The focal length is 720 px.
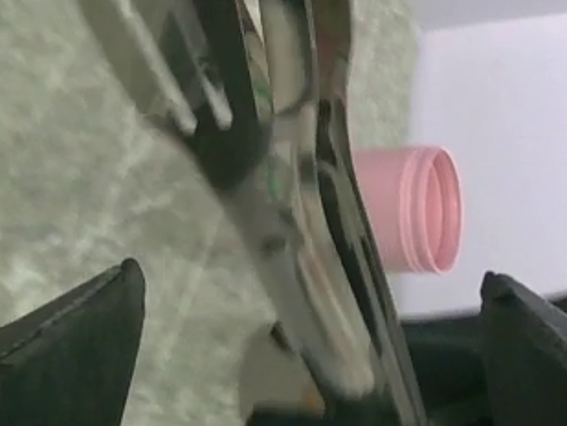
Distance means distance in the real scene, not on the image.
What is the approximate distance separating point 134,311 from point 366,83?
2.350 ft

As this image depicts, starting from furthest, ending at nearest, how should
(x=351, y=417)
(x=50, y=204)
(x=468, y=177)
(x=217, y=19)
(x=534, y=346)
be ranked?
(x=468, y=177), (x=50, y=204), (x=351, y=417), (x=217, y=19), (x=534, y=346)

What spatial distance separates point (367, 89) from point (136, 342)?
721mm

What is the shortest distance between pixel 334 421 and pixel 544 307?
0.090m

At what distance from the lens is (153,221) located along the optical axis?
52.1cm

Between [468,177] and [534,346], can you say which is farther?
[468,177]

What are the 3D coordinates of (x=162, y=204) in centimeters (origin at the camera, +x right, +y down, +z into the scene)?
(-8.7, -0.6, 53.1)

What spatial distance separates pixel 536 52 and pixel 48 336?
93.3 centimetres

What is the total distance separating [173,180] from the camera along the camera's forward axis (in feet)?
1.776

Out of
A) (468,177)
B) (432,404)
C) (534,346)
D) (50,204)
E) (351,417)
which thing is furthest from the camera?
(468,177)

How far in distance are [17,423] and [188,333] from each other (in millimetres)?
464

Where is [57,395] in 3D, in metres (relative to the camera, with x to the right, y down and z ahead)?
(-0.033, 0.027, 0.110)

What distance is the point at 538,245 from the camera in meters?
0.886

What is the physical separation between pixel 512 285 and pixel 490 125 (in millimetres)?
859

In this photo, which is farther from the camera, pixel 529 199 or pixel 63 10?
pixel 529 199

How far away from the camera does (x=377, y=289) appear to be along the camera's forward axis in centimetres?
18.9

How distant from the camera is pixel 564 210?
87.7cm

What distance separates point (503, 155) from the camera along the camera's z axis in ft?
3.048

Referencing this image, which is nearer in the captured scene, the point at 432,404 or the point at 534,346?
the point at 534,346

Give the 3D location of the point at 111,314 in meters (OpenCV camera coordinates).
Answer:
(-0.031, 0.018, 0.133)

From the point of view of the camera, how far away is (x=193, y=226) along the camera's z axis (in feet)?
1.837

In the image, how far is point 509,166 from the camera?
36.35 inches

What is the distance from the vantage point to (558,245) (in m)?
0.873
